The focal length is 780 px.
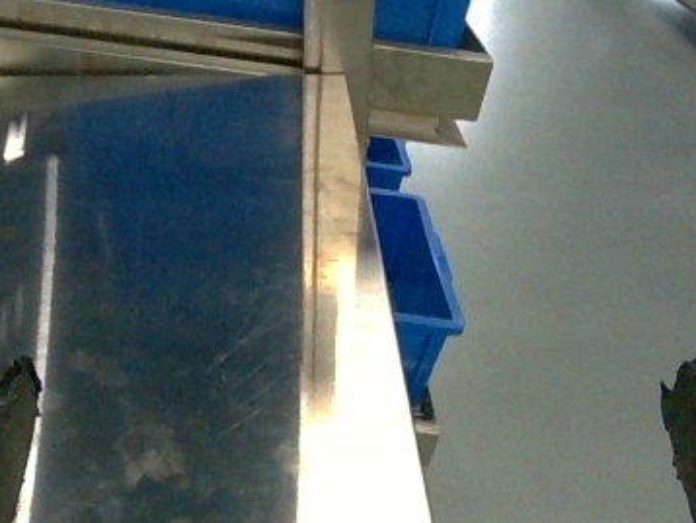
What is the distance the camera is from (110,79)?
71.5cm

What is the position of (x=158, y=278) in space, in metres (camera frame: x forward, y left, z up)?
(0.461, 0.114, -0.010)

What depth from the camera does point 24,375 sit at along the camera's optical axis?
0.100m

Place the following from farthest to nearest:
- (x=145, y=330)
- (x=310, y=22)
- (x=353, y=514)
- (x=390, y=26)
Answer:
(x=390, y=26)
(x=310, y=22)
(x=145, y=330)
(x=353, y=514)

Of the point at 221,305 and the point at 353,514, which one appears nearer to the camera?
the point at 353,514

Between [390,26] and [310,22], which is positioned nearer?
[310,22]

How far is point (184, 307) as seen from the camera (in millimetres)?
440

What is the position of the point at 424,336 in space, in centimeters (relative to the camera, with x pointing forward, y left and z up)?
(116.9, -10.8, -10.8)

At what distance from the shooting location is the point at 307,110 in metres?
0.673

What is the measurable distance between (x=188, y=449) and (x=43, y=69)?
1.692 ft

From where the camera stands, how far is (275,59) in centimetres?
76.8

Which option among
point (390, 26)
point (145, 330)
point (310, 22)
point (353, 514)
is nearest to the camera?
point (353, 514)

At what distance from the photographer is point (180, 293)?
45.0 cm

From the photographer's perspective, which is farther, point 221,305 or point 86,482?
point 221,305

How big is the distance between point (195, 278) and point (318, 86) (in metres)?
0.309

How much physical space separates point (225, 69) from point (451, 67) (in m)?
0.233

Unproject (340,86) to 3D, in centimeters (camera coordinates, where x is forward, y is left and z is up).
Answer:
(71.3, 0.8, 16.1)

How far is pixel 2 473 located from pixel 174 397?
29.6 centimetres

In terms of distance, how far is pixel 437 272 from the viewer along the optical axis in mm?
1289

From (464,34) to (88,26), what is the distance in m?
0.401

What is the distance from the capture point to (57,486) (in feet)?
1.092

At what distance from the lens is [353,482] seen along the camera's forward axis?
34.7 centimetres

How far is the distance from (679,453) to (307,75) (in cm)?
67.5
